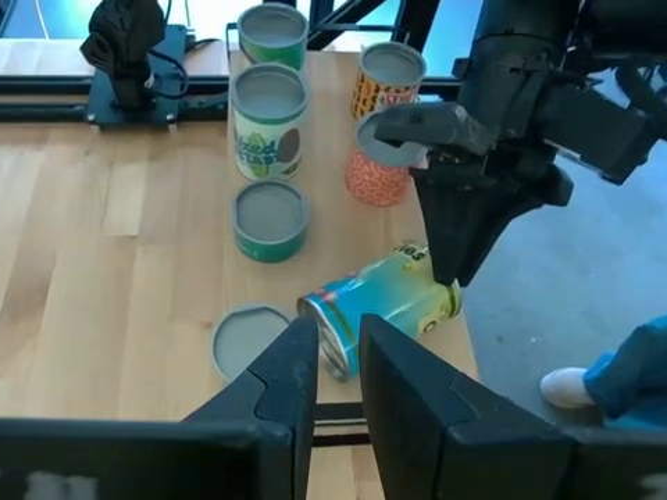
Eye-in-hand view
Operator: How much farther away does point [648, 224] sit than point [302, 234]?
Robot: 49.4in
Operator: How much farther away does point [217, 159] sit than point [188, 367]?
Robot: 5.9in
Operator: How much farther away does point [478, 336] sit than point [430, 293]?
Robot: 39.3in
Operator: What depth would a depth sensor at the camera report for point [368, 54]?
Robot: 17.9in
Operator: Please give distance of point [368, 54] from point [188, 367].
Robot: 14.7in
